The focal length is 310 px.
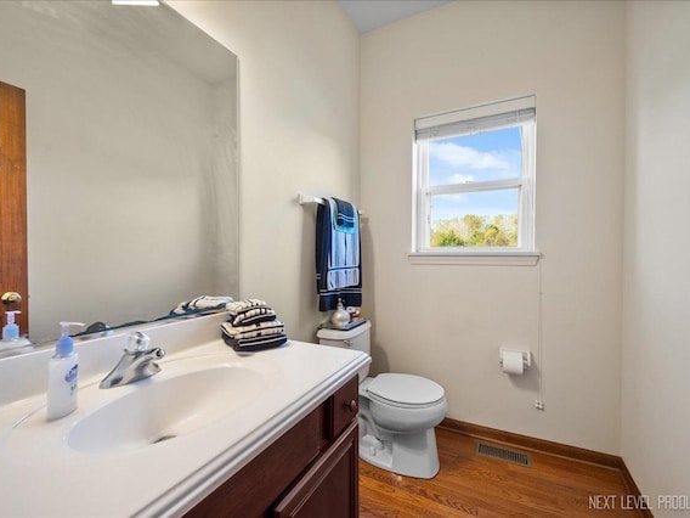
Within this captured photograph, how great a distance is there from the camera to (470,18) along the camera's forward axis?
189 cm

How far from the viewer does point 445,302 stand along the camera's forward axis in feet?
6.46

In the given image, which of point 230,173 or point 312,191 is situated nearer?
point 230,173

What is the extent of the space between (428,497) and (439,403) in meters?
0.40

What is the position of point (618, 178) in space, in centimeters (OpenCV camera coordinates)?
(138, -41, 158)

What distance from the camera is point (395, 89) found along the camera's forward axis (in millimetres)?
2120

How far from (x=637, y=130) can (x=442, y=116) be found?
3.15ft

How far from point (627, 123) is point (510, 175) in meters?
0.54

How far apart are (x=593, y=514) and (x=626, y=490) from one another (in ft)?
0.94

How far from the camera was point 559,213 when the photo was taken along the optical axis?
1704 mm

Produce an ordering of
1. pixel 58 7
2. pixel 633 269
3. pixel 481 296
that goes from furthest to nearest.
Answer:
1. pixel 481 296
2. pixel 633 269
3. pixel 58 7

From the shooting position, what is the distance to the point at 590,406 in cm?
165

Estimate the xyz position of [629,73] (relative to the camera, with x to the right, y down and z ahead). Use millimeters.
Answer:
(1369, -892, 1503)

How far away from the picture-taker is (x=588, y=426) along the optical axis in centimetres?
165

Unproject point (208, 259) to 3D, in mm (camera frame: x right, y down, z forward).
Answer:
(-510, 2, 1149)

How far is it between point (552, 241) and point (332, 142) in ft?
4.52

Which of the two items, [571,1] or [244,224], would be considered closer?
[244,224]

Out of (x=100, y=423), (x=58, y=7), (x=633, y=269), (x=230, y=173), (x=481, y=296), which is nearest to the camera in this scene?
(x=100, y=423)

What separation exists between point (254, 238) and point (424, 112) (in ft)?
4.70

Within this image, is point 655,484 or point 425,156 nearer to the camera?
point 655,484

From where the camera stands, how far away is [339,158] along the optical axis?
6.47 ft

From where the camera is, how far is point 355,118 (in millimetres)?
2178

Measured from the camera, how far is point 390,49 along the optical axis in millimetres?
2136
